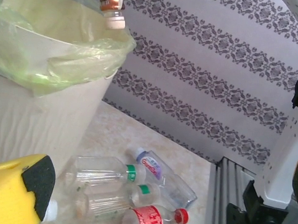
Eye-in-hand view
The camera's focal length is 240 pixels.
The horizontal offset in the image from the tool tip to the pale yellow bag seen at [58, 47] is 14 centimeters left.
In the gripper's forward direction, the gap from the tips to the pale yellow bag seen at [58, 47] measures 21 centimeters.
